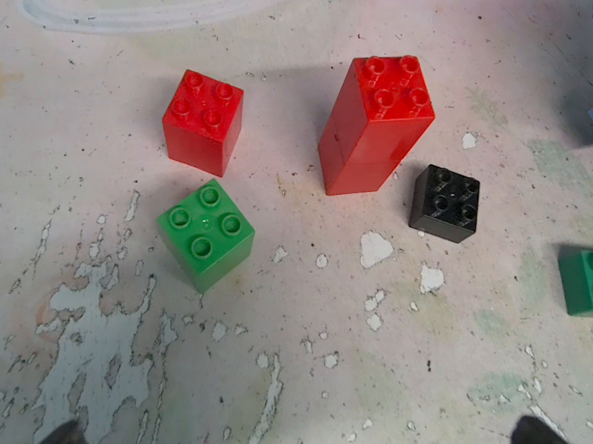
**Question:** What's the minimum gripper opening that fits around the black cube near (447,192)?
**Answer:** The black cube near (447,192): about 36 millimeters.

